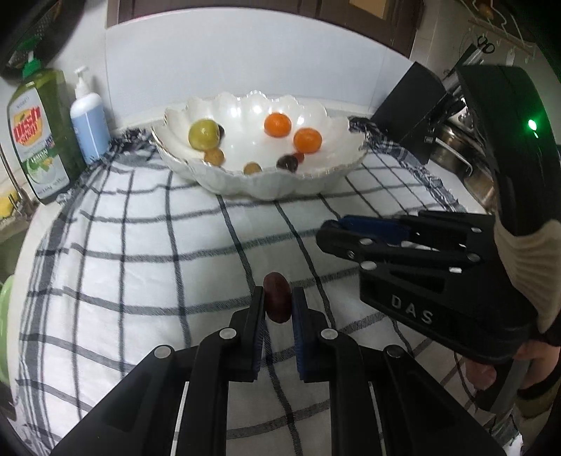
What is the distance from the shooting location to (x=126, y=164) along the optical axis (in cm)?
26.4

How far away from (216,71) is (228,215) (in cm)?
28.7

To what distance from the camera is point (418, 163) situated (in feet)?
1.23

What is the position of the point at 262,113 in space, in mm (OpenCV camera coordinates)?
(-29, -229, 348)

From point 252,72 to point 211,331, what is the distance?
418 mm

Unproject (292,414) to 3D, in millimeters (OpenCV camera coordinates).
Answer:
(11, 126, 117)

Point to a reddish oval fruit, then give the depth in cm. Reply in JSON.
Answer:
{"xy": [277, 296], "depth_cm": 11.9}

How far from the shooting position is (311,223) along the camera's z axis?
0.774ft

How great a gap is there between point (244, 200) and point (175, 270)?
0.368 ft

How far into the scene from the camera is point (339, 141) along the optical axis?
0.977 feet

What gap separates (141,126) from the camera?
11.58 inches

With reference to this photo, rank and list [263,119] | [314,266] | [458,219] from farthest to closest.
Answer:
1. [263,119]
2. [314,266]
3. [458,219]

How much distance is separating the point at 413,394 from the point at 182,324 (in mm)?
159

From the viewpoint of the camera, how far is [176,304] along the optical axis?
159 mm

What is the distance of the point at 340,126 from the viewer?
0.995 feet

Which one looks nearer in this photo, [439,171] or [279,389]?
[279,389]

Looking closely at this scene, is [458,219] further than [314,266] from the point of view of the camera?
No

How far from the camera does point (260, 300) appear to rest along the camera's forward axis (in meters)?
0.11
